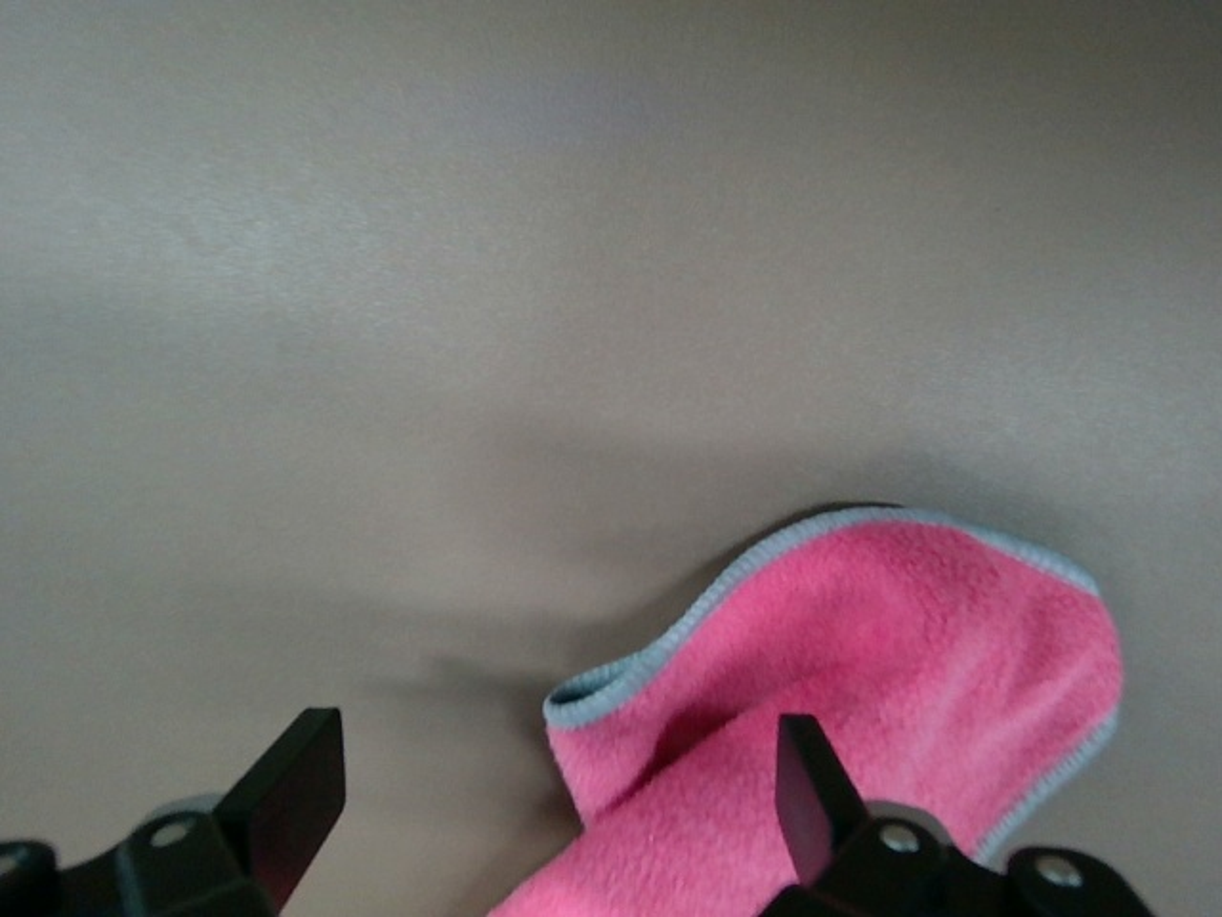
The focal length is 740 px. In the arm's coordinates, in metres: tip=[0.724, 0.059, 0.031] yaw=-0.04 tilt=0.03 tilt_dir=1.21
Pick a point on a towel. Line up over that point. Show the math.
Towel: pixel (948, 648)
Spot straight below the gripper: (572, 681)
Gap right in the picture ~ 0.093 m
Gap up in the picture ~ 0.012 m
Picture right, in the arm's axes = (cos(yaw), sin(yaw)) = (cos(-0.04), sin(-0.04)) = (0.999, -0.040)
Picture up, in the arm's axes = (-sin(yaw), cos(yaw)) = (0.040, 0.999)
Move = gap right * picture right + gap up * picture up = 0.093 * (0.999, -0.040) + 0.012 * (0.040, 0.999) = (0.093, 0.008) m
Goal = tip + move = (0.724, 0.059) + (0.093, 0.008) = (0.817, 0.067) m
Length of the move = sqrt(0.093**2 + 0.008**2) = 0.093 m
Already lined up (within 0.02 m)? 0.093 >= 0.02, so no
